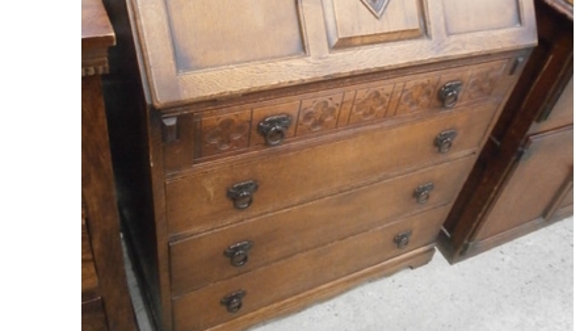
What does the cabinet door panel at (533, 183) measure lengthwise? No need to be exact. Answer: 0.4 m
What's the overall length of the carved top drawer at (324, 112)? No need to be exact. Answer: 0.7 m
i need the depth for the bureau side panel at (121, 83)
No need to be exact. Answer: 1.2 m
